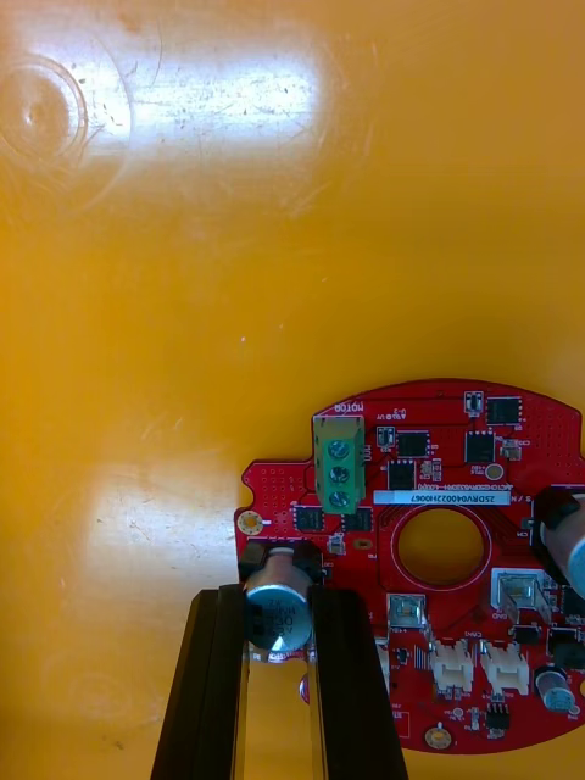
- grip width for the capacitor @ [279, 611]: 0.5 inches
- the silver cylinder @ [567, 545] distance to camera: 3.8 inches
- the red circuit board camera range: 3.9 inches
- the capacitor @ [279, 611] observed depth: 3.9 inches
